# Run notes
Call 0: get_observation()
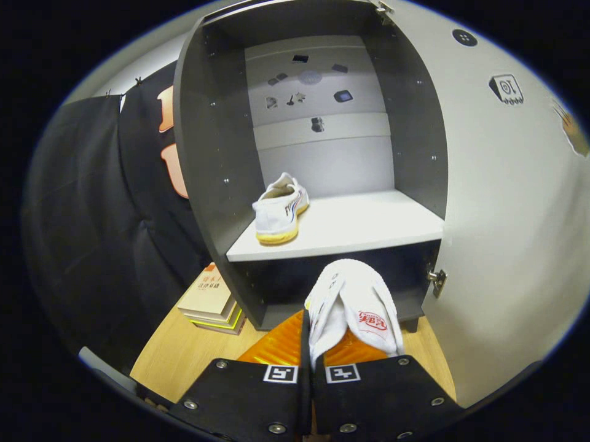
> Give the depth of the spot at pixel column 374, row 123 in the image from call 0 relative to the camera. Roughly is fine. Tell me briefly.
Close to 416 millimeters.
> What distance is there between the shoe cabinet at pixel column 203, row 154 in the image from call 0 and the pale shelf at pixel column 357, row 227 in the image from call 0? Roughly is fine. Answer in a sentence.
My estimate is 270 millimeters.
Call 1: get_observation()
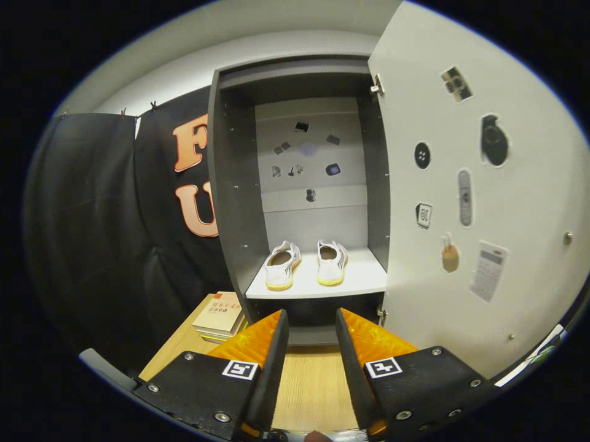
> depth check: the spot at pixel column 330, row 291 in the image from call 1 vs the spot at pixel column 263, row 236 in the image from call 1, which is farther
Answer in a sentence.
It would be the spot at pixel column 263, row 236 in the image from call 1.
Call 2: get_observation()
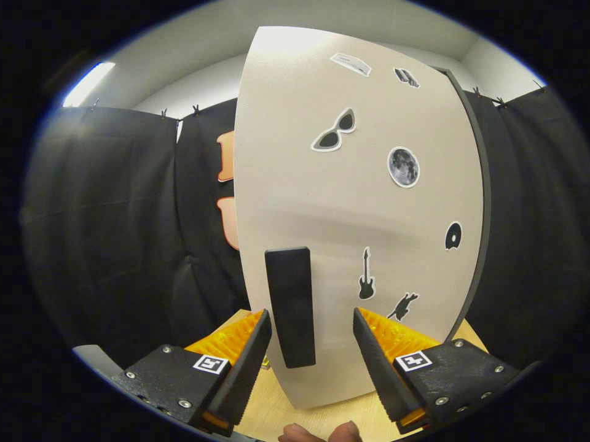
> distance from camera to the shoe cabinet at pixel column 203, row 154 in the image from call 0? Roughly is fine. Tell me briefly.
Roughly 259 millimeters from the viewpoint.
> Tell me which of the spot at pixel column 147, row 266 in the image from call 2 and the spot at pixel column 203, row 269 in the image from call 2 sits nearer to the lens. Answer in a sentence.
That's the spot at pixel column 147, row 266 in the image from call 2.
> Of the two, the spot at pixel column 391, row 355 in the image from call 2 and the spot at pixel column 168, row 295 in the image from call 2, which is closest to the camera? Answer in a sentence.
It's the spot at pixel column 391, row 355 in the image from call 2.
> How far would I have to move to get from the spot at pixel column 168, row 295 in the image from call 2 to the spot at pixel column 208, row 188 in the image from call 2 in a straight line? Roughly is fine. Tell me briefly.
About 630 millimeters.
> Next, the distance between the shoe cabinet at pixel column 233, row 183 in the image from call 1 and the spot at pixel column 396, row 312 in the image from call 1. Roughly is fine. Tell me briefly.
Just about 470 millimeters.
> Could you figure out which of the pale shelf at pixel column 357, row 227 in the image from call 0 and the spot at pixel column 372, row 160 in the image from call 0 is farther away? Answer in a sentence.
It would be the spot at pixel column 372, row 160 in the image from call 0.
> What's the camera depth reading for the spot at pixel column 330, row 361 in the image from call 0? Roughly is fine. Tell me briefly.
74 millimeters or so.
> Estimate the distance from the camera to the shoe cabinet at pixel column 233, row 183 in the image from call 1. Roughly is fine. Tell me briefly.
440 millimeters from the camera.
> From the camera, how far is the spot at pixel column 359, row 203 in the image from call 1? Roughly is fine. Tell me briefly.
Close to 618 millimeters.
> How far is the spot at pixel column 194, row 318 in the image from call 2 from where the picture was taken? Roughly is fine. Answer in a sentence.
The spot at pixel column 194, row 318 in the image from call 2 sits about 833 millimeters away.
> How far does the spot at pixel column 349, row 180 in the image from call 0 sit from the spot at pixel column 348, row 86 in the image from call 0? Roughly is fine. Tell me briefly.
293 millimeters
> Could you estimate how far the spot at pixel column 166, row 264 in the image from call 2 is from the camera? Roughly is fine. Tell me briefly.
Looks like 806 millimeters.
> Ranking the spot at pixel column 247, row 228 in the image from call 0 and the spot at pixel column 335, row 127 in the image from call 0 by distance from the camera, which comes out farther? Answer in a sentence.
The more distant is the spot at pixel column 335, row 127 in the image from call 0.
